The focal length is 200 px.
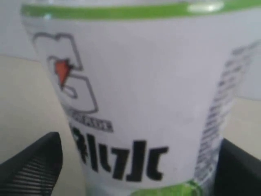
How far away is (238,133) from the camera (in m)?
0.22

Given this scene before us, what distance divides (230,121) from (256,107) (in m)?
0.05

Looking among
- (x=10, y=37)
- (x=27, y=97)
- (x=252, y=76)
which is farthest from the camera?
(x=10, y=37)

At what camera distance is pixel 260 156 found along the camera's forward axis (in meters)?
0.19

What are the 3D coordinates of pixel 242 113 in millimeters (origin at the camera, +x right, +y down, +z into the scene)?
(136, 28, 246)

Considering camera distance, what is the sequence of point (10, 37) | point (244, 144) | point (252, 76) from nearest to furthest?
point (244, 144) < point (252, 76) < point (10, 37)

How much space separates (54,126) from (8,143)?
0.168 ft

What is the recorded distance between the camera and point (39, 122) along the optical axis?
0.858 feet

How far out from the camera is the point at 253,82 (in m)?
0.26

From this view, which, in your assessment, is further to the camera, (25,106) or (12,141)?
(25,106)

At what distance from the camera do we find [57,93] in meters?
0.33

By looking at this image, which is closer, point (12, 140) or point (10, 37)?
point (12, 140)

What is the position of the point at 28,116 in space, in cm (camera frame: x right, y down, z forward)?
(-13.8, 3.6, 27.7)

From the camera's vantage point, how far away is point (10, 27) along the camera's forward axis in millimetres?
431

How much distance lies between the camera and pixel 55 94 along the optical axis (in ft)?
1.08

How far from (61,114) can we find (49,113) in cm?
1.8

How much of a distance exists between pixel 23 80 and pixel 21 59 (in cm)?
12.5

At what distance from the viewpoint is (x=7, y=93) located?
1.126ft

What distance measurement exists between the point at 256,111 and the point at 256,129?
3.5 cm

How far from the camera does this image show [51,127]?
0.829 ft

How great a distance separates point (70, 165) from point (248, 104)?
0.743ft

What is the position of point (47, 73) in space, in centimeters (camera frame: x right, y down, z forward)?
(-16.5, -3.3, 40.4)
